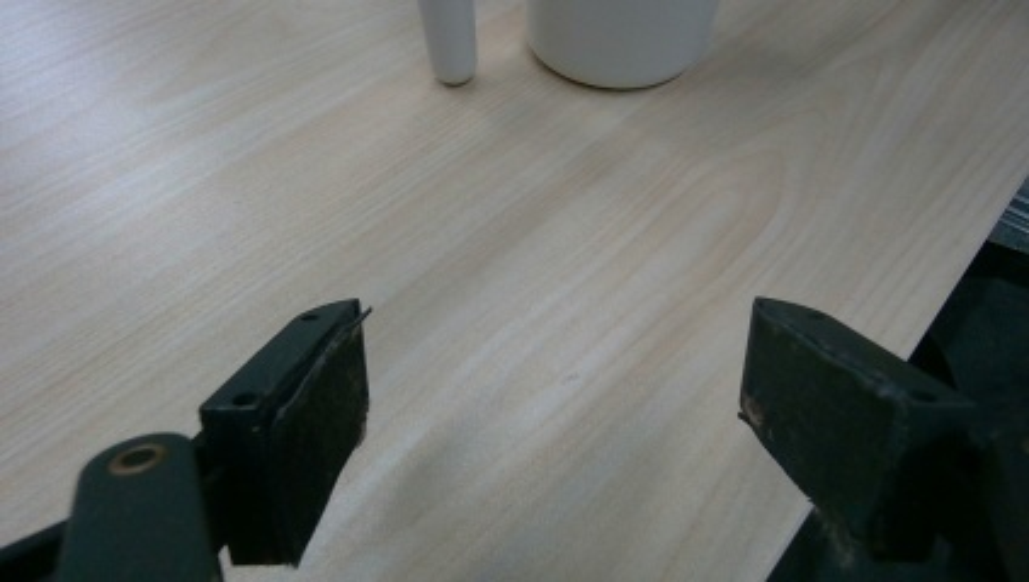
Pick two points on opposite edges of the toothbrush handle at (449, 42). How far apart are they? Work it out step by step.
True size ≈ 1.6 cm
Edge pixels: (427, 44), (473, 41)
Apparent size = √((473 - 427)² + (44 - 41)²) = 46 px
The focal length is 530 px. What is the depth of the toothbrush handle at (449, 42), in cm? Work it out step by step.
Depth = focal length × true size / apparent size = 530 × 1.6 / 46 = 18.4 cm
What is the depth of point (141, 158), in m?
0.178
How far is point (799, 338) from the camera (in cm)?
8.1
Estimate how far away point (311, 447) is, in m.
0.074
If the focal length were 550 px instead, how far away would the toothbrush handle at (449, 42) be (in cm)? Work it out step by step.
Depth = focal length × true size / apparent size = 550 × 1.6 / 46 = 19.1 cm
